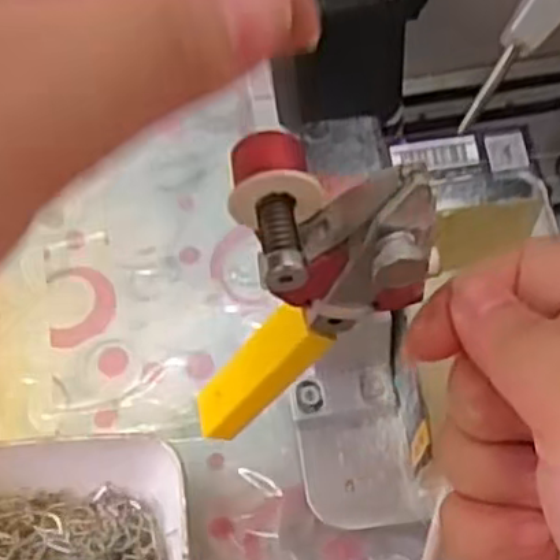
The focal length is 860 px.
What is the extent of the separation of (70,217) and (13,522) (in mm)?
127

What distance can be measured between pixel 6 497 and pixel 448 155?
0.614ft

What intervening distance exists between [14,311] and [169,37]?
0.794 feet

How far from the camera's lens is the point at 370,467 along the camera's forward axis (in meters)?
0.28

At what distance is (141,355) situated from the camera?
1.068 feet

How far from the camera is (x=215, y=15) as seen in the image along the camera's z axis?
0.423 feet

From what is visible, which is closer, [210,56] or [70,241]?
[210,56]

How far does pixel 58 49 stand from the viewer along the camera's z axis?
10.7cm

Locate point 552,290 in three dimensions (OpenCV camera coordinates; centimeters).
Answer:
(6.3, 0.3, 19.8)

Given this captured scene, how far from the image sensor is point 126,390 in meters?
0.32

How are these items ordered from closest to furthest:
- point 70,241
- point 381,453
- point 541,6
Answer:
1. point 541,6
2. point 381,453
3. point 70,241

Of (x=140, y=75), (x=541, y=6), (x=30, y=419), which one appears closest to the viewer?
(x=140, y=75)

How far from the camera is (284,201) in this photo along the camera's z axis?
0.594 feet

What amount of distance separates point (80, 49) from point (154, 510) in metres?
0.21

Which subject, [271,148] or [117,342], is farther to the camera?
[117,342]

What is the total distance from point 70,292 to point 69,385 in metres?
0.04

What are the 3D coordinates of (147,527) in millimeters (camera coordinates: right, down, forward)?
(-44, 83, 285)

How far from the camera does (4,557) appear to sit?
28.3 cm

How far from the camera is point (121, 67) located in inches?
4.46

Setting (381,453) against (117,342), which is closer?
(381,453)

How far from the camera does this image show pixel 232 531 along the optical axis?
0.29 metres

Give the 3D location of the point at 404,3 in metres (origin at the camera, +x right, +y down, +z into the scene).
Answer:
(0.036, -0.078, 0.255)

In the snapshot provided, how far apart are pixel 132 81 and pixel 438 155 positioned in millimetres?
182
